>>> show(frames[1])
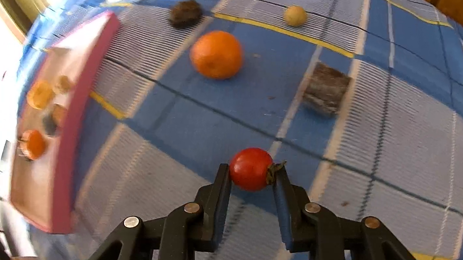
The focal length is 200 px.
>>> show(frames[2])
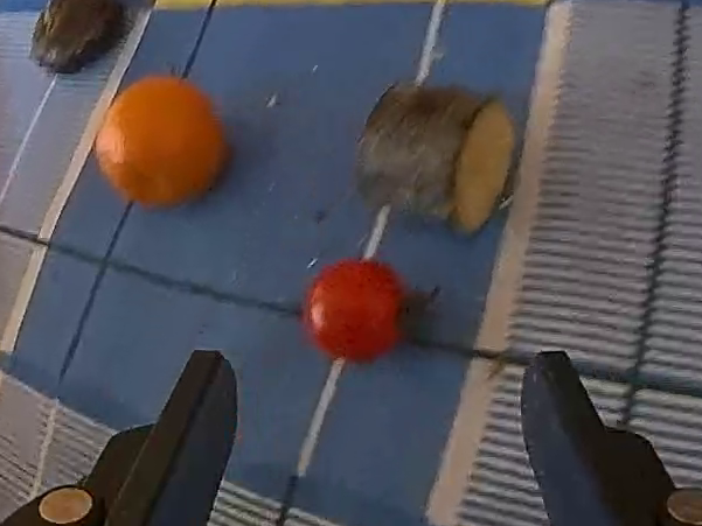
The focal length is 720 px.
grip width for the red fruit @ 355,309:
27 millimeters
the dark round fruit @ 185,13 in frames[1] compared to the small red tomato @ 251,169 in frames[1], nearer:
The small red tomato
